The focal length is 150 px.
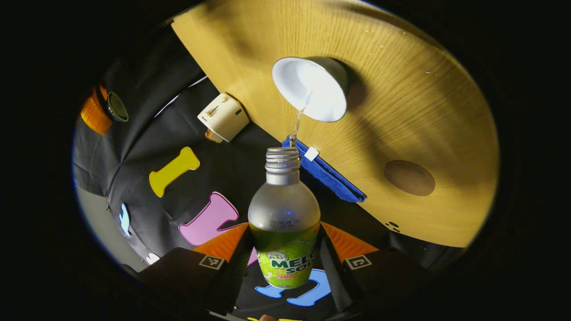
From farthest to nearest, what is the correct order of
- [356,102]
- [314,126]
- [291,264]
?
[314,126]
[356,102]
[291,264]

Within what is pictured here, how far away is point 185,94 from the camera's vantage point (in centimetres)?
41.9

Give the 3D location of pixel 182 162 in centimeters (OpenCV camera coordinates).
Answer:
(-39.2, -0.3, 44.3)

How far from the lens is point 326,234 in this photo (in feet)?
0.33

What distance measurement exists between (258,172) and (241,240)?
36.0 centimetres

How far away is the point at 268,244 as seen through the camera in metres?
0.09

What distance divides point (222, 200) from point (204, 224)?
0.11 metres

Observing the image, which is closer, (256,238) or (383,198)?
(256,238)

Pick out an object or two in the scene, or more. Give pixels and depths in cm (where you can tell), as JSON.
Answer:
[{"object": "white teacup", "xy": [310, 89]}, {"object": "round brown coaster", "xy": [409, 179]}, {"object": "green-labelled water bottle", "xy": [284, 249]}, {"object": "cream toaster", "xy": [223, 117], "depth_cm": 38.0}, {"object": "wooden table", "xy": [424, 111]}, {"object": "folded blue cloth", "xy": [328, 176]}]

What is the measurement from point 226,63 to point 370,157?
1.236 feet

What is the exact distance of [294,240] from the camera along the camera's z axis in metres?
0.09

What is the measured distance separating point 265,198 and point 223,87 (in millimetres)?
441

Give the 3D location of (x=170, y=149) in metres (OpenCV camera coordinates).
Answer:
(-0.486, -0.064, 0.459)

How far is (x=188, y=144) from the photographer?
1.592 feet

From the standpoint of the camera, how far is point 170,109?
1.318ft

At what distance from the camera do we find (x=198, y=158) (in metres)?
0.45

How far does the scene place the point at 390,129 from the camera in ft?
0.45

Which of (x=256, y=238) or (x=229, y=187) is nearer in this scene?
(x=256, y=238)
